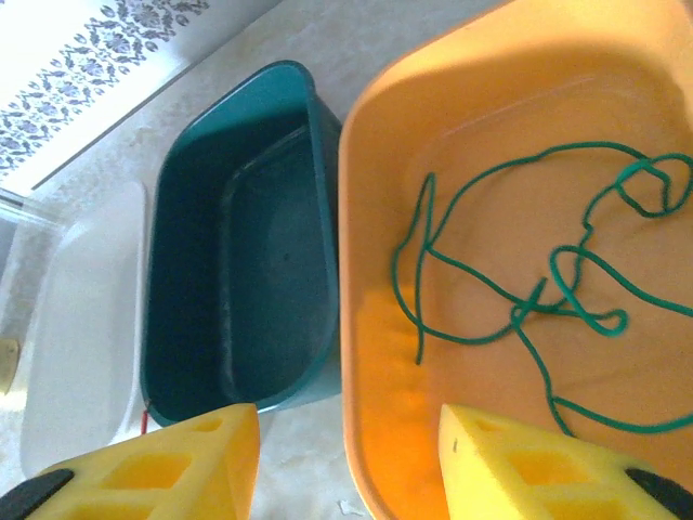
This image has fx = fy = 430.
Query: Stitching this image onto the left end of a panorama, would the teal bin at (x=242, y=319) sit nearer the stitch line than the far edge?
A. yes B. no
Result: B. no
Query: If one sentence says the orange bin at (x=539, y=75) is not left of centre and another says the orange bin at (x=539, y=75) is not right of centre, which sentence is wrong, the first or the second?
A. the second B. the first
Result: A. the second
